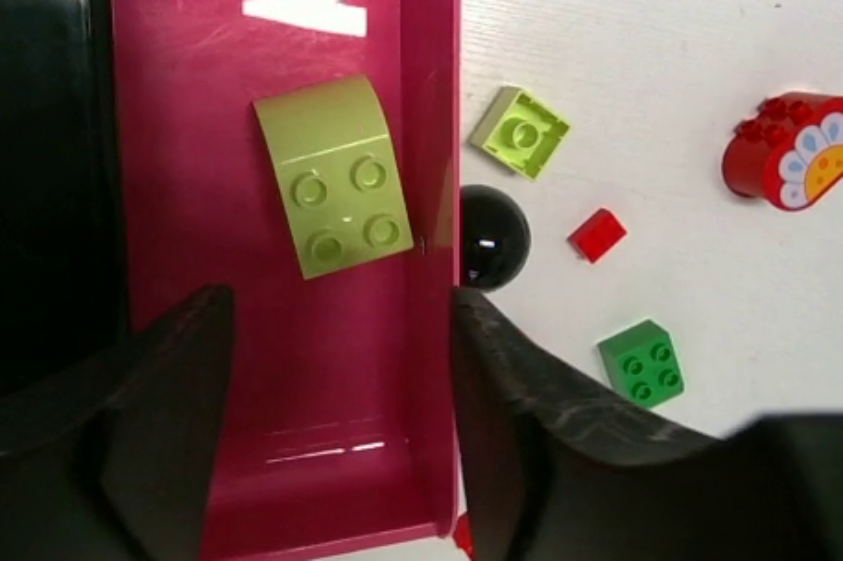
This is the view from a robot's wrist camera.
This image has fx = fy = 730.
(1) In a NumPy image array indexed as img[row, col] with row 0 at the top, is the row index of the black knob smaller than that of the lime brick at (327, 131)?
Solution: no
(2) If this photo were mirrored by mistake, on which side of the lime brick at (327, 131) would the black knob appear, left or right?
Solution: left
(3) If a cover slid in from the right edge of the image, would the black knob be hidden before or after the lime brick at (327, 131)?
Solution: before
